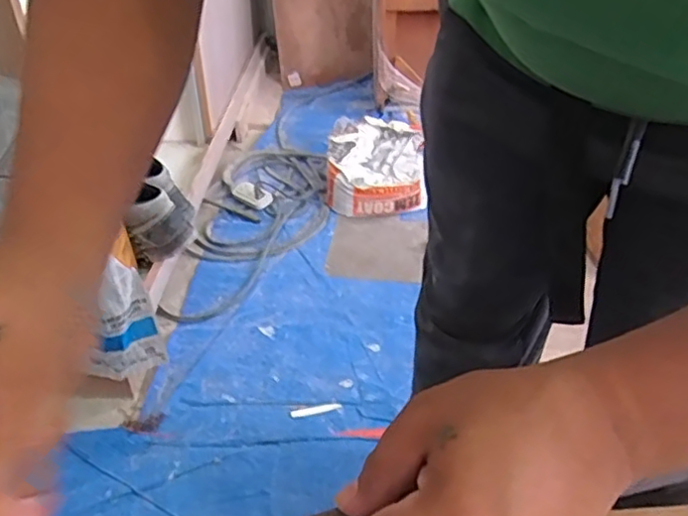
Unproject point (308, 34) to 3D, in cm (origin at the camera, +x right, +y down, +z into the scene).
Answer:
(-12.8, -80.4, 225.7)

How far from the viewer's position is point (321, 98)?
2259mm

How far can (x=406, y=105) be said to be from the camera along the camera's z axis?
2.129 metres

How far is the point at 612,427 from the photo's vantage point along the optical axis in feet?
0.797

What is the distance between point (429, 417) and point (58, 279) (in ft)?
0.550

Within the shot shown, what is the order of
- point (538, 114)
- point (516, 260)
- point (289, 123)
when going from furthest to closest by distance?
point (289, 123), point (516, 260), point (538, 114)

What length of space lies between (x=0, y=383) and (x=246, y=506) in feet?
2.739

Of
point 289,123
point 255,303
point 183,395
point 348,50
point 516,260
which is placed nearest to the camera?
point 516,260

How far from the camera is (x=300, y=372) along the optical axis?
4.006 feet

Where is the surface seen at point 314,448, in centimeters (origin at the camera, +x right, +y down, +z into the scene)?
(-5.1, 32.5, 107.3)

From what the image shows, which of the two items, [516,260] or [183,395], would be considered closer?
[516,260]

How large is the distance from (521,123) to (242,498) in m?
0.753

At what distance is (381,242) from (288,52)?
1028 mm

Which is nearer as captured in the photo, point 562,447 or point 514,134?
point 562,447

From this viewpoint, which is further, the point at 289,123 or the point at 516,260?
the point at 289,123

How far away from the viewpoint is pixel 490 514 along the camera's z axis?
8.95 inches

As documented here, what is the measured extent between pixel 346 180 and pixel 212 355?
60.6cm

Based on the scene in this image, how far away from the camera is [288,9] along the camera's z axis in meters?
2.193

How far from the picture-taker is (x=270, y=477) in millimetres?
1031

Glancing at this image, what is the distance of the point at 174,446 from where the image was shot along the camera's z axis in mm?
1076

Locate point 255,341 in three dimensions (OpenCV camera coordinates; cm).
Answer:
(-18.1, 17.2, 128.6)

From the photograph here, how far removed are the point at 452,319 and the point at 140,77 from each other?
0.488m

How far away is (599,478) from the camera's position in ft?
0.793
